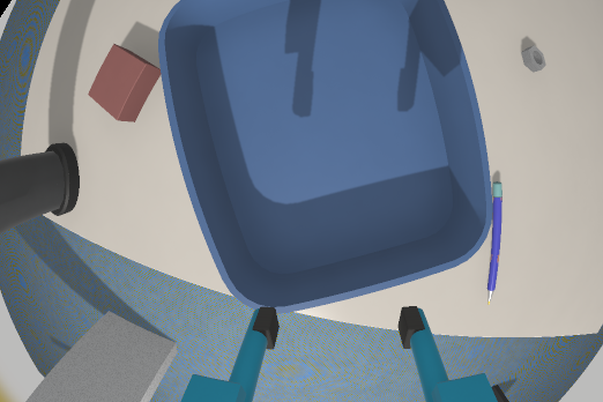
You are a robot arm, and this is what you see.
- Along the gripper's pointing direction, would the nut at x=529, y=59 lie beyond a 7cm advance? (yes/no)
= yes
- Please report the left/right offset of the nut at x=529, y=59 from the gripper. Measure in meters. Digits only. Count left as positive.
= -0.199
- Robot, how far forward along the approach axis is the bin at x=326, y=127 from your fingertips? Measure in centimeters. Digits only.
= 10.7
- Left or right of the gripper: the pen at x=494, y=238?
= right
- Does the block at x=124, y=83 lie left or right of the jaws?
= left
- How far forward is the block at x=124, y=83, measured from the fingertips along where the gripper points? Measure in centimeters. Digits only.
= 7.8
